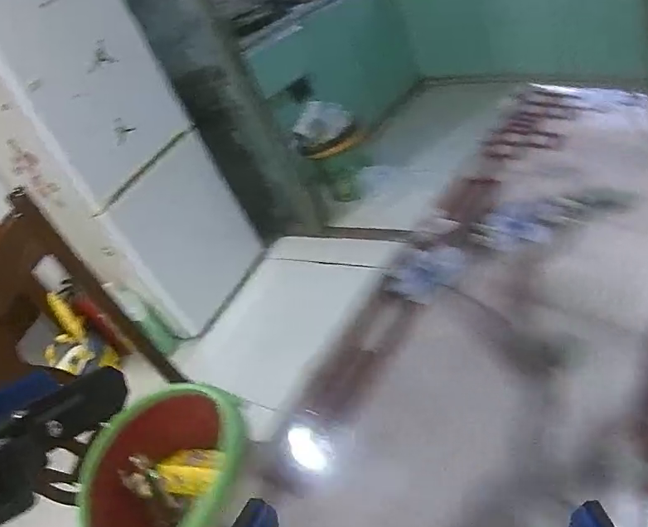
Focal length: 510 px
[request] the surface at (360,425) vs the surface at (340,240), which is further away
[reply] surface at (340,240)
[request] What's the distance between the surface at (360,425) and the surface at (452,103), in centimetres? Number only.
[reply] 245.0
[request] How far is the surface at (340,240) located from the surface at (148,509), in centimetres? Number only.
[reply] 141.6
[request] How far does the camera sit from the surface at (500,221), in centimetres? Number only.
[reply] 44.2
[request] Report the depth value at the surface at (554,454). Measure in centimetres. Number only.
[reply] 25.9
